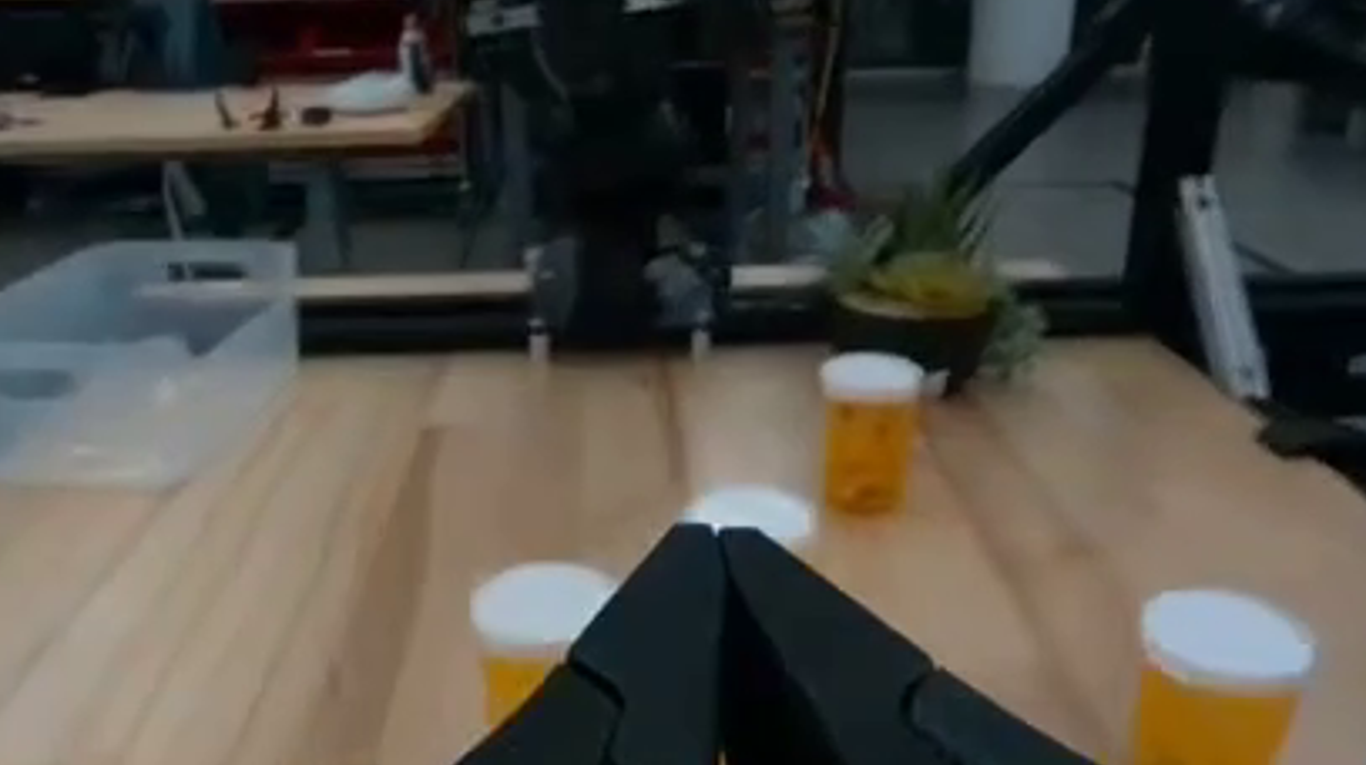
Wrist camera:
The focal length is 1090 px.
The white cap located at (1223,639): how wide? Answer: 4.6 centimeters
